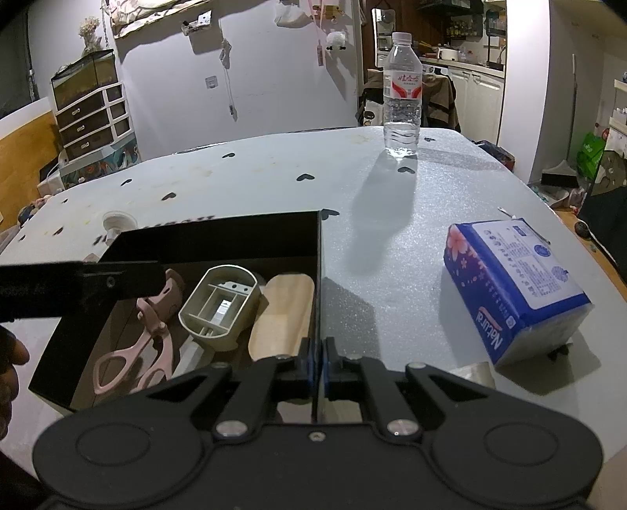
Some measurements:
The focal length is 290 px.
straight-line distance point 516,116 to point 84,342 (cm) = 207.6
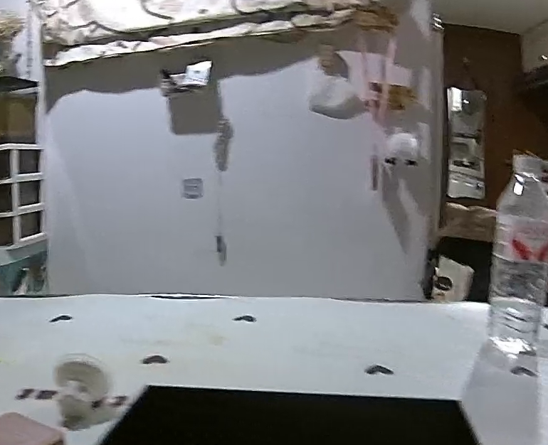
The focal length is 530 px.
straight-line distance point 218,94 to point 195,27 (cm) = 20.3
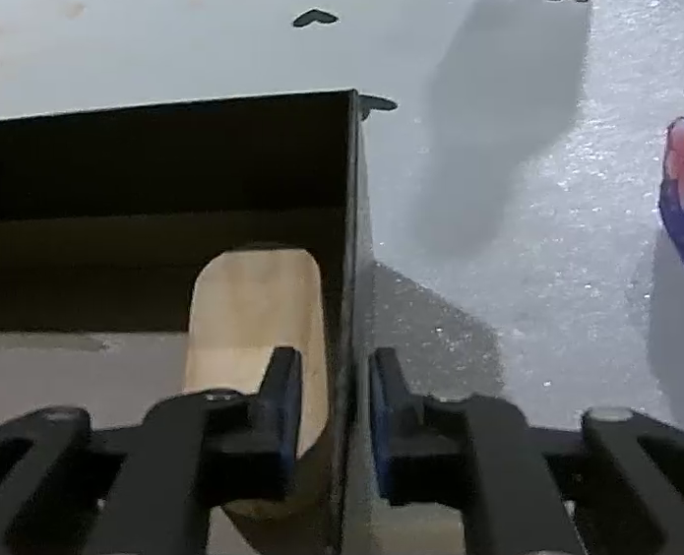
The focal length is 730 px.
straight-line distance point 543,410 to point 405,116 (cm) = 17.0
